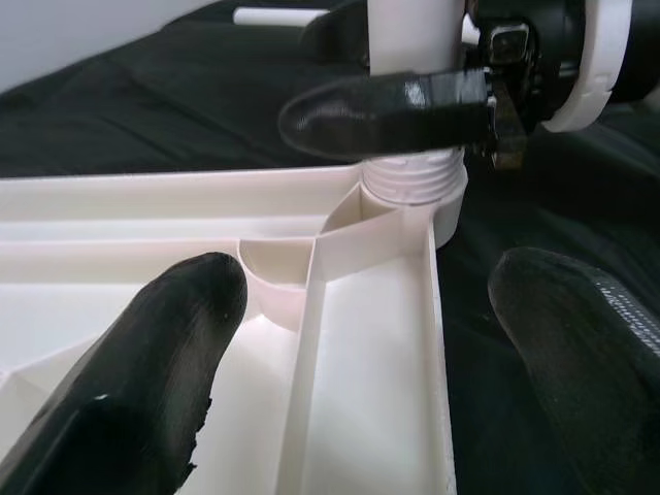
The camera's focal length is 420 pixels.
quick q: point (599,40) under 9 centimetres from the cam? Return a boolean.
False
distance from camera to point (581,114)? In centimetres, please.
15.1 centimetres.
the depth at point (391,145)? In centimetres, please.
13.6 centimetres.
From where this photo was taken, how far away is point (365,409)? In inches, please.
6.7 inches.
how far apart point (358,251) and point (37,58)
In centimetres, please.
42.8 centimetres.
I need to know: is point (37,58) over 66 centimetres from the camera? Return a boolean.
False
